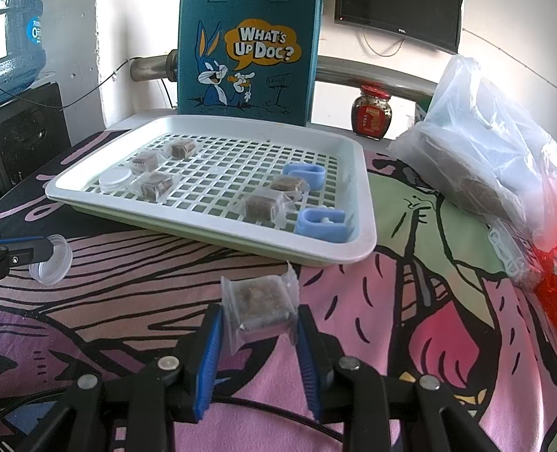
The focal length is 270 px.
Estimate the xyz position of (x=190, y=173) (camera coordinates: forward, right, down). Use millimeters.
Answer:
(286, -96, -58)

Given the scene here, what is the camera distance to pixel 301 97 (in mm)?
443

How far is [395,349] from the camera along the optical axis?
150 millimetres

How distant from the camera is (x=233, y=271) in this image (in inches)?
7.59

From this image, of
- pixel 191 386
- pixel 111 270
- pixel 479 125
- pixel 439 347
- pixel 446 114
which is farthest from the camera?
pixel 446 114

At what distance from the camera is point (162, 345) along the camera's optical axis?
139 mm

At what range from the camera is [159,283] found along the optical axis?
177 millimetres

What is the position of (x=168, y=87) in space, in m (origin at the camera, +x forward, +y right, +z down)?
(0.686, -0.314, -0.414)

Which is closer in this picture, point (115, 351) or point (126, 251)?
point (115, 351)

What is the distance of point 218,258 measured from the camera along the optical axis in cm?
20.2

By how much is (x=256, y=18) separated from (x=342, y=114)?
118.8cm

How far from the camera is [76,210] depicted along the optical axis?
23.1 cm

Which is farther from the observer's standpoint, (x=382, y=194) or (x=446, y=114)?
(x=446, y=114)

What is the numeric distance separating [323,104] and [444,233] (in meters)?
1.386

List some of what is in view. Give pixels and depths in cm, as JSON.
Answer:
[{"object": "patterned worktop", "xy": [418, 296], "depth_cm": 18.7}, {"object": "wrapped brown cube", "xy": [260, 303], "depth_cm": 11.7}]

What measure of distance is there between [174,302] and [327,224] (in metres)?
0.121

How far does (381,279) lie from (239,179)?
171mm

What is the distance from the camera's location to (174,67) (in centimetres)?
50.1
